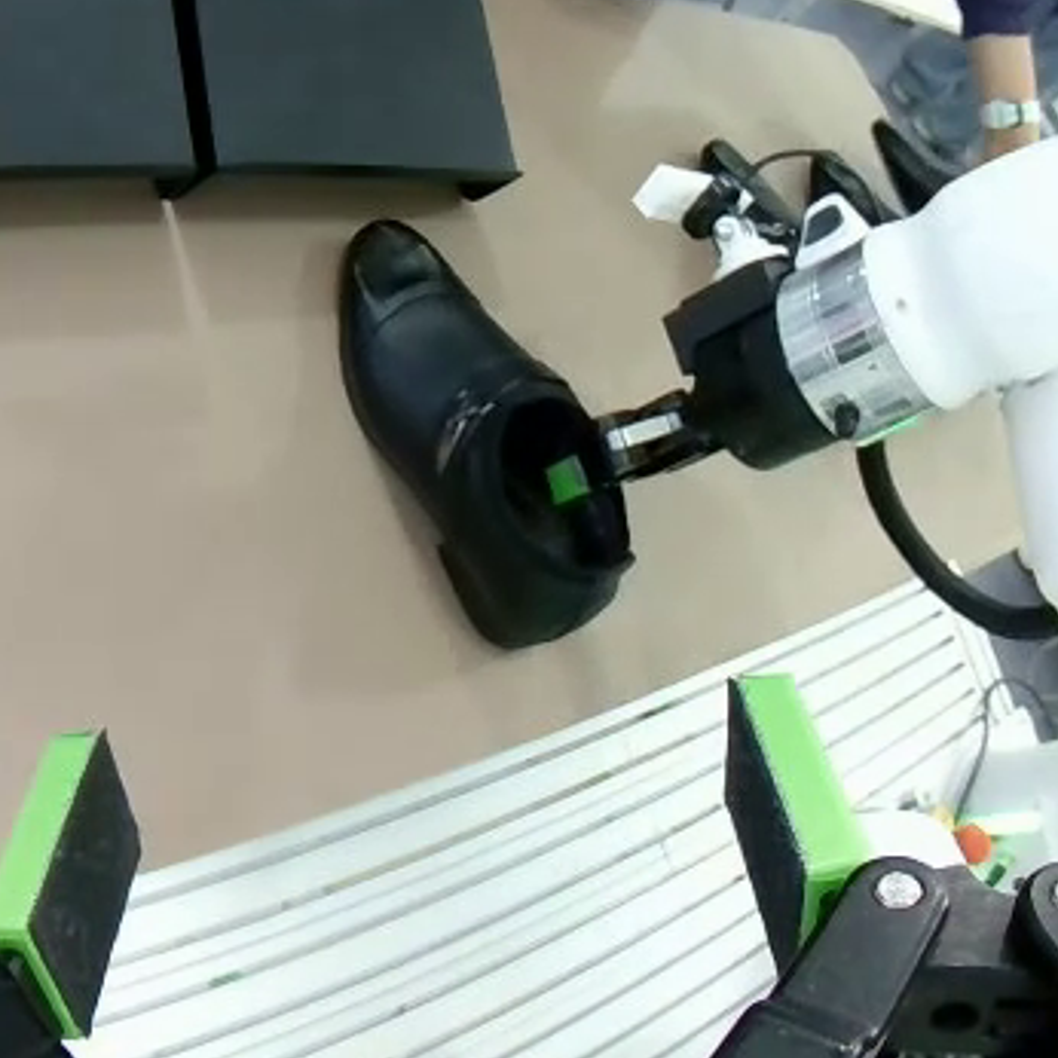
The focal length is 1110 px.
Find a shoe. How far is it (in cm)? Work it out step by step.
Location: (496, 444)
Endpoints: (395, 470), (558, 378)
Size in the image = √((558 - 395)² + (470 - 378)²) = 187 px
Real size ≈ 10.2 cm
Distance = focal length · real size / size in the image = 1110 · 10.2 / 187 = 60.5 cm
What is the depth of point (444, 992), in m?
0.654
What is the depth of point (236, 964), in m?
0.604
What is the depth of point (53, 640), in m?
0.502
